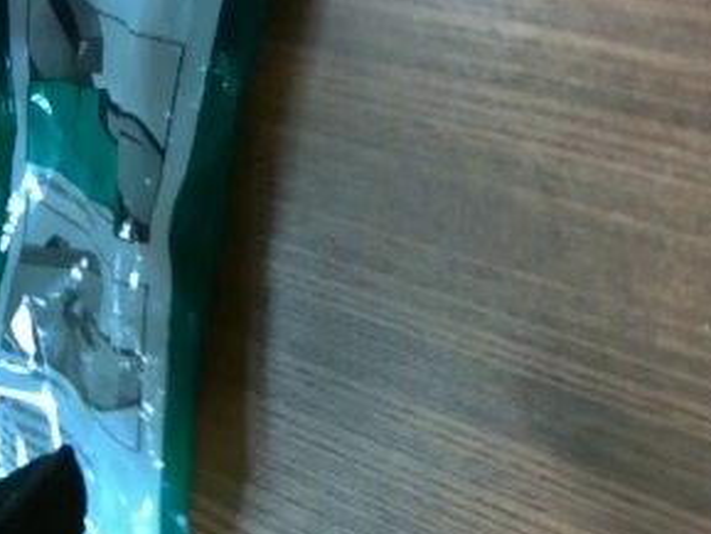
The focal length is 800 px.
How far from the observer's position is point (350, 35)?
14.2 cm

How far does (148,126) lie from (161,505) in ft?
0.29

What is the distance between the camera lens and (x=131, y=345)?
7.01 inches

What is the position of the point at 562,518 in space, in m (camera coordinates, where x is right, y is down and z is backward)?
(0.039, 0.047, -0.151)

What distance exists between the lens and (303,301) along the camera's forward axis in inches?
6.52

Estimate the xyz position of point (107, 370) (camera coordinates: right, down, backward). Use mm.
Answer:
(-55, 23, -183)

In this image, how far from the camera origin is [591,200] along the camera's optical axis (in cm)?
13.0

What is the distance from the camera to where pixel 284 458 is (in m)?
0.18

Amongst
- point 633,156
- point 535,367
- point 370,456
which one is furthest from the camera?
point 370,456

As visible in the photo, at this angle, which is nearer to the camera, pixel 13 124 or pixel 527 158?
pixel 527 158

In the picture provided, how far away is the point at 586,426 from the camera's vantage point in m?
0.14

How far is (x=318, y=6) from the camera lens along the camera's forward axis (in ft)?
0.47

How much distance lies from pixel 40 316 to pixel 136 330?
2.9cm

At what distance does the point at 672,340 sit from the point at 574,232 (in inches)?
0.94

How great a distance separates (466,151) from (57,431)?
0.12 metres

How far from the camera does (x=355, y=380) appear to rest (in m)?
0.17

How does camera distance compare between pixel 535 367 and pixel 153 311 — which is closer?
pixel 535 367

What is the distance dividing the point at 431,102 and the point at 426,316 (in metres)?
0.04

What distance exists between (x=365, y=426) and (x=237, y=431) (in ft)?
0.11

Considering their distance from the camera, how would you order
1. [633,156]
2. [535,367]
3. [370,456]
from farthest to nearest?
[370,456] → [535,367] → [633,156]

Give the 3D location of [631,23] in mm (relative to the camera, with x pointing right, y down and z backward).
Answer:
(43, -38, -118)

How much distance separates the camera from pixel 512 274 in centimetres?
14.1

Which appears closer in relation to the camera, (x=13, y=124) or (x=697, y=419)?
(x=697, y=419)
